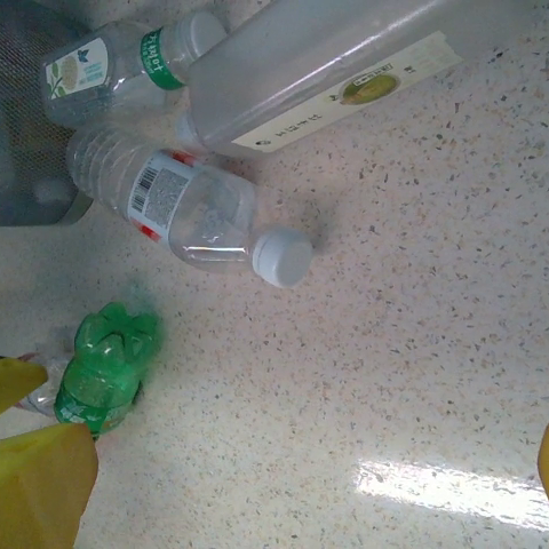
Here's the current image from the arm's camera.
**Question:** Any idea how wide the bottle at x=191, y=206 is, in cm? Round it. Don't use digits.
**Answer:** Five centimetres

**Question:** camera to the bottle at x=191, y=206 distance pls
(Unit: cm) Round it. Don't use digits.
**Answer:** Twenty-five centimetres

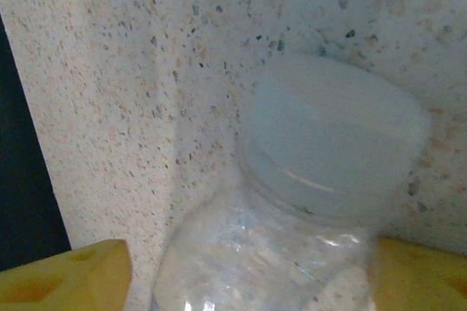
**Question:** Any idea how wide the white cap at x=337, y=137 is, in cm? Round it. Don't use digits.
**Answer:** Four centimetres

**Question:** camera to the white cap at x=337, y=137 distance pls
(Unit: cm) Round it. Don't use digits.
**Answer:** Eight centimetres

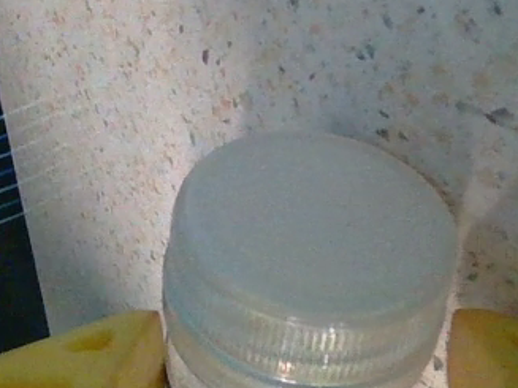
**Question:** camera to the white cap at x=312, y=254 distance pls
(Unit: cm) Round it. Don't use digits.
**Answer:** Eight centimetres

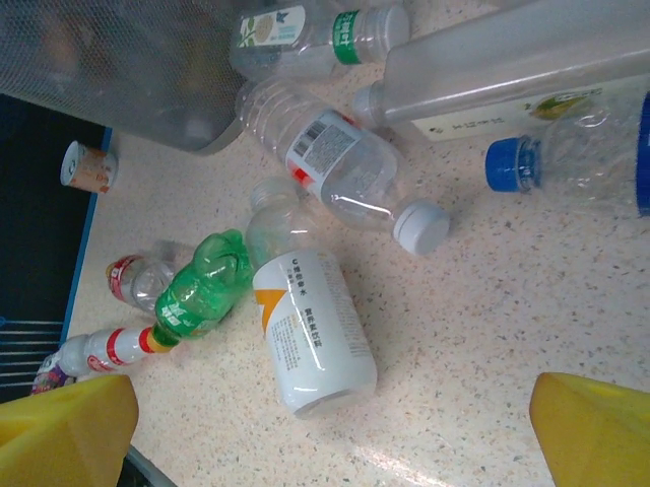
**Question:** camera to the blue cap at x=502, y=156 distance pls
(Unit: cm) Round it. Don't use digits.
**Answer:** Twenty-one centimetres

